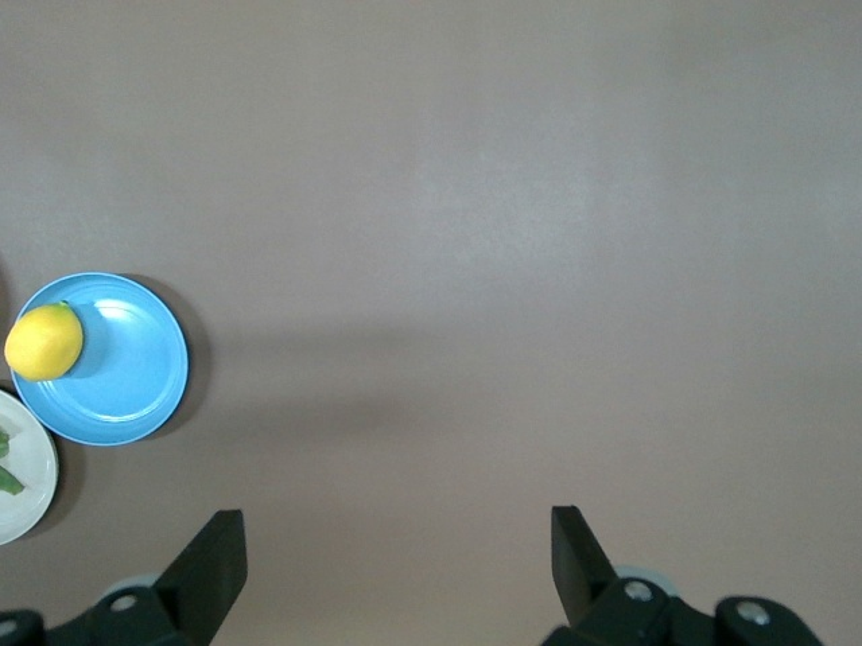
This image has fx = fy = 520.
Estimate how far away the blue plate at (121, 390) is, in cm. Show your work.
True size ≈ 19.5 cm
Opposite edges: (100, 273), (100, 444)
Size in pixels = 444 - 273 = 171 px
Depth = focal length × true size / size in pixels = 520 × 19.5 / 171 = 59.3 cm
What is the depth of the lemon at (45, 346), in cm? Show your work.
True size ≈ 7.3 cm
Opposite edges: (28, 311), (60, 374)
Size in pixels = √((60 - 28)² + (374 - 311)²) = 71 px
Depth = focal length × true size / size in pixels = 520 × 7.3 / 71 = 53.5 cm
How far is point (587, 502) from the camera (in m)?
0.628
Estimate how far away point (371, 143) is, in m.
0.580
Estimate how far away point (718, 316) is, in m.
0.605
